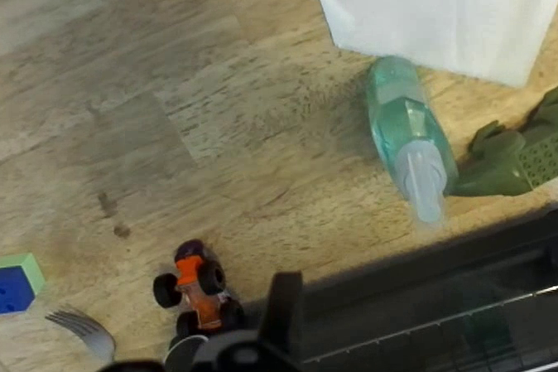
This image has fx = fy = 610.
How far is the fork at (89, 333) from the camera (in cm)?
55.8
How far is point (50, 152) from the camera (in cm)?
46.3
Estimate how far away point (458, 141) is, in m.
0.472
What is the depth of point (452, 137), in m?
0.471
